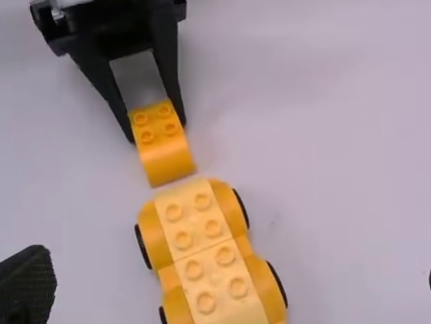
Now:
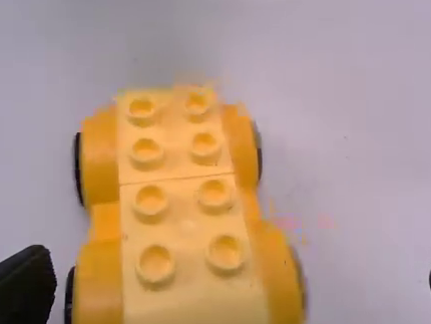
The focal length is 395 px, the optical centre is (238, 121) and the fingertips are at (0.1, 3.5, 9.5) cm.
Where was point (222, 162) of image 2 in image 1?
[224, 232]
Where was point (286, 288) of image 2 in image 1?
[271, 293]
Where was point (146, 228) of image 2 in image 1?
[195, 283]
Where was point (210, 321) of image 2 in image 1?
[238, 322]
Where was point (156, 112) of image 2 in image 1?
[181, 211]
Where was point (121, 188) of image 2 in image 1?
[175, 263]
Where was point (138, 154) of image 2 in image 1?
[179, 242]
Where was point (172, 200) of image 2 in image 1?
[203, 265]
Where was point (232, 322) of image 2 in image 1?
[248, 319]
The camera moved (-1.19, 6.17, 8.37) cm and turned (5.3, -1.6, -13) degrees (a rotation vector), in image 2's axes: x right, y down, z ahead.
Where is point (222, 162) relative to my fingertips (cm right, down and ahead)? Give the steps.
In image 1: (224, 232)
Lens distortion: small
Without the rotation = (224, 232) rotated by (-5.3, 1.6, 13) degrees = (205, 267)
Shift in y = 267 - 162 = 105 px
Pixels from centre = 267 - 121 = 146 px
Depth = (focal length * move down - pixels from centre * move ahead) / shift = (395 * 6.17 - 146 * 8.37) / 105 = (2437.15 - 1222.02) / 105 = 1215.13 / 105 = 11.6 cm
Right of the camera = (x - centre x) * depth / focal length = (222 - 238) * 11.6 / 395 = -0.5 cm
Down from the camera = (y - centre y) * depth / focal length = (162 - 121) * 11.6 / 395 = 1.2 cm
Offset = (right, down, depth) - fingertips = (-0.5, 1.2, 11.6) - (0.1, 3.5, 9.5) = (-0.6, -2.3, 2.1) cm
Is that point where the fingertips would close? no
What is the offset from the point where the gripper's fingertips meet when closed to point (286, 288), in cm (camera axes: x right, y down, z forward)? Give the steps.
In image 1: (271, 293)
Lens distortion: small
Without the rotation = (271, 293) rotated by (-5.3, 1.6, 13) degrees = (238, 343)
Shift in y = 343 - 288 = 55 px
Pixels from centre = 343 - 121 = 222 px
Depth = (focal length * move down - pixels from centre * move ahead) / shift = (395 * 6.17 - 222 * 8.37) / 55 = (2437.15 - 1858.14) / 55 = 579.01 / 55 = 10.5 cm
Right of the camera = (x - centre x) * depth / focal length = (286 - 238) * 10.5 / 395 = 1.3 cm
Down from the camera = (y - centre y) * depth / focal length = (288 - 121) * 10.5 / 395 = 4.4 cm
Offset = (right, down, depth) - fingertips = (1.3, 4.4, 10.5) - (0.1, 3.5, 9.5) = (1.2, 0.9, 1.0) cm
Is that point where the fingertips would close? maybe
